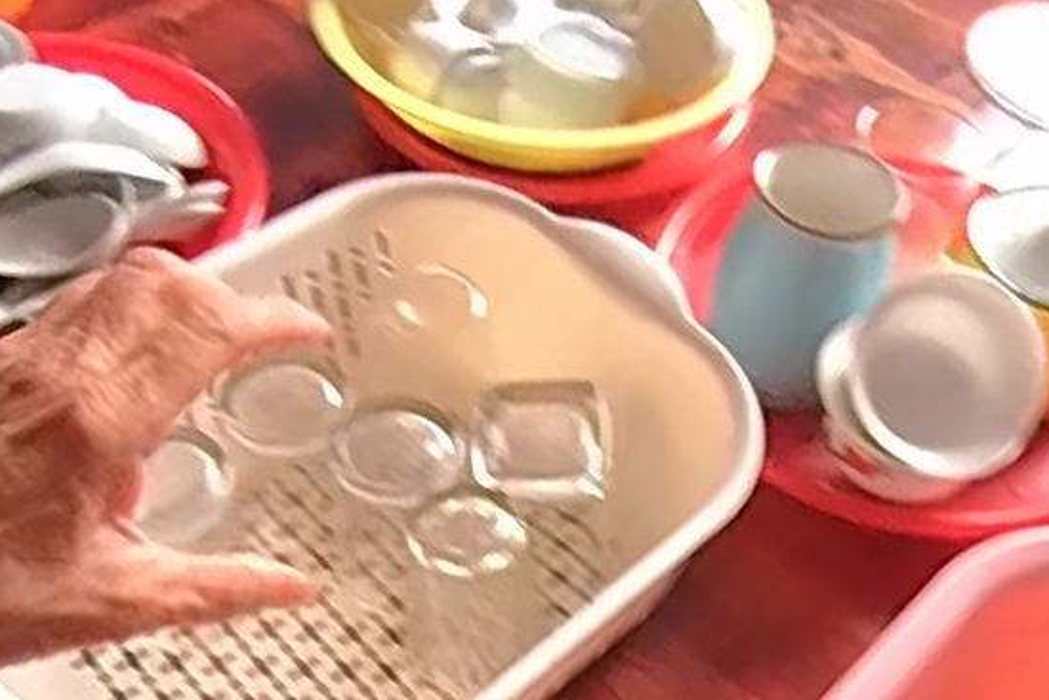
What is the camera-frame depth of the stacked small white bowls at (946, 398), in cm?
52.6
